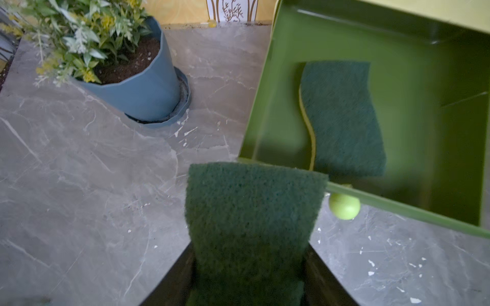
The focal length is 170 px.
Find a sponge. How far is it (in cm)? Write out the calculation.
Location: (335, 105)
Edges: (331, 61), (350, 175)
Span in pixels = √((350 − 331)² + (175 − 61)²) = 116 px
Actual span ≈ 11.0 cm
Distance = focal length × actual span ÷ span in pixels = 170 × 11.0 ÷ 116 = 16.1 cm
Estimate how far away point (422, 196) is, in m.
0.163
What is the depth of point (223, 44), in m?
0.411
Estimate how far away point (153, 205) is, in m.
0.289
